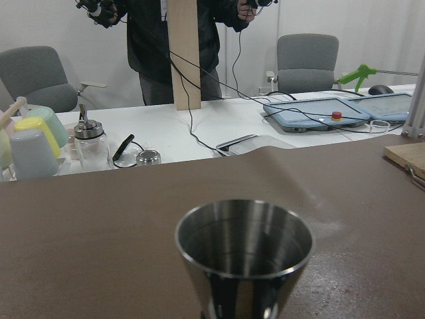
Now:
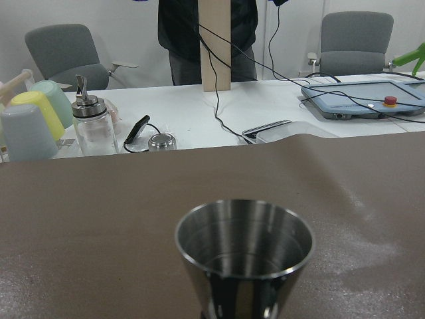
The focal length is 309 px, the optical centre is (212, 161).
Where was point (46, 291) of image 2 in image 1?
[87, 273]
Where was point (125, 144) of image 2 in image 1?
[114, 160]
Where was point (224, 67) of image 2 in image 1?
[194, 88]
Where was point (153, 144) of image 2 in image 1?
[141, 159]
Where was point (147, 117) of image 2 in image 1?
[132, 136]
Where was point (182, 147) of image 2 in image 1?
[165, 161]
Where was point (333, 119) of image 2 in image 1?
[291, 132]
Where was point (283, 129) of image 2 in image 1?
[250, 143]
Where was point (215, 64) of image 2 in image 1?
[187, 86]
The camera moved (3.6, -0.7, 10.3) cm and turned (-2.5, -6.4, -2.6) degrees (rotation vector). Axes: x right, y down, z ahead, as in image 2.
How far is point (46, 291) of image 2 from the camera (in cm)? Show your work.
Match in image 1: (87, 273)
Lens distortion: small
With the camera's turn undone = (87, 273) rotated by (2.5, 6.4, 2.6) degrees = (123, 249)
Disparity in x = 123 - 46 = 77 px
Pixels from centre = 123 - 212 = -89 px
Depth = (focal length · move right - pixels from centre · move ahead) / disparity = (309 · 3.6 - (-89) · 10.3) / 77 = (1112.4 - (-916.7)) / 77 = 2029.1 / 77 = 26.4 cm
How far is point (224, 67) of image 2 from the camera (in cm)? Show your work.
Match in image 1: (194, 88)
Lens distortion: small
With the camera's turn undone = (194, 88) rotated by (2.5, 6.4, 2.6) degrees = (232, 74)
Disparity in x = 232 - 224 = 8 px, too small to triangulate
Depth ≈ 101.6 cm
